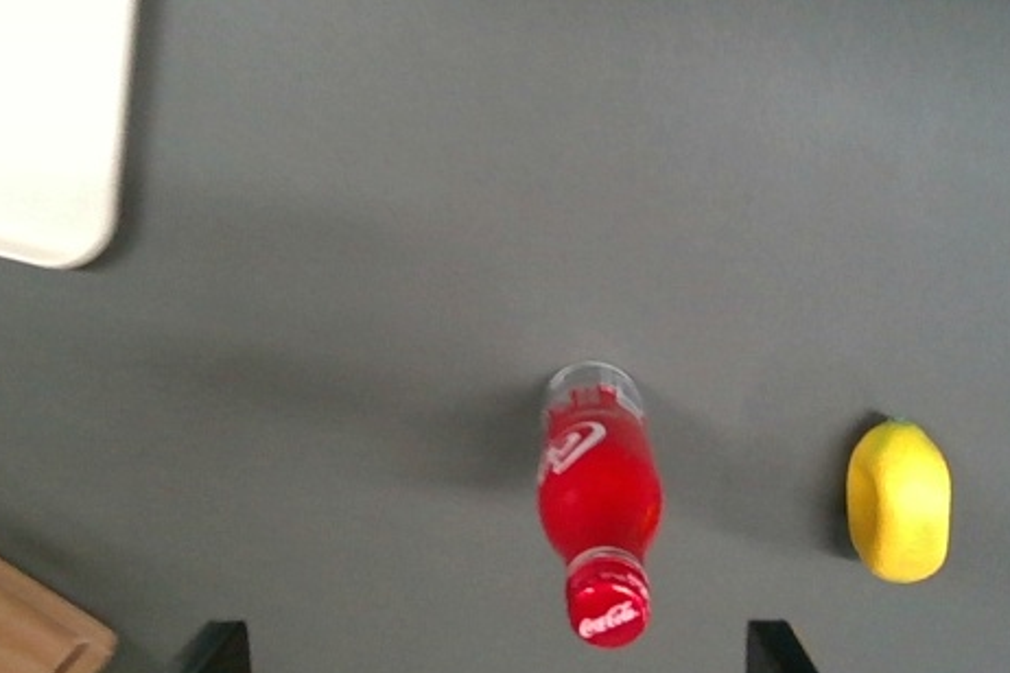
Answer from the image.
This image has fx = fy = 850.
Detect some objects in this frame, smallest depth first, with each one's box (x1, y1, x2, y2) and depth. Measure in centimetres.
1. red bottle: [538, 363, 662, 649]; 31.9 cm
2. yellow lemon: [846, 420, 951, 583]; 41.3 cm

